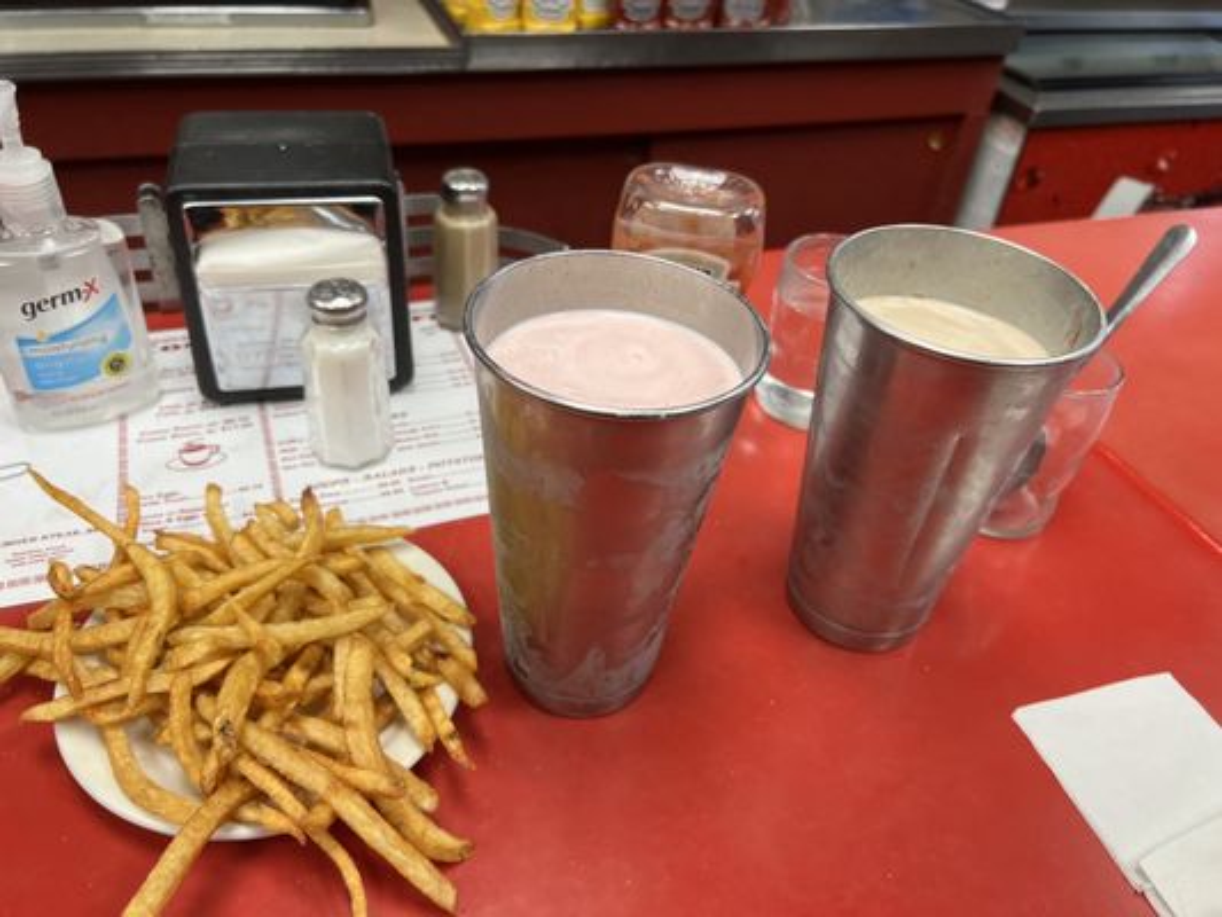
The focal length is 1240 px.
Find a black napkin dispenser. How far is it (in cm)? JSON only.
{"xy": [280, 241], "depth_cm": 64.3}
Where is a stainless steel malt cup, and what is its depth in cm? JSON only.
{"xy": [599, 477], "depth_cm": 42.9}
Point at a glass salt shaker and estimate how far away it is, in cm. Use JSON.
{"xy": [345, 377], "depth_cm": 62.4}
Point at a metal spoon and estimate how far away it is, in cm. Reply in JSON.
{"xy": [1115, 319], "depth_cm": 54.7}
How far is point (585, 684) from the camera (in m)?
0.512
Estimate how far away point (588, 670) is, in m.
0.505
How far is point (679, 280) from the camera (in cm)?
49.4
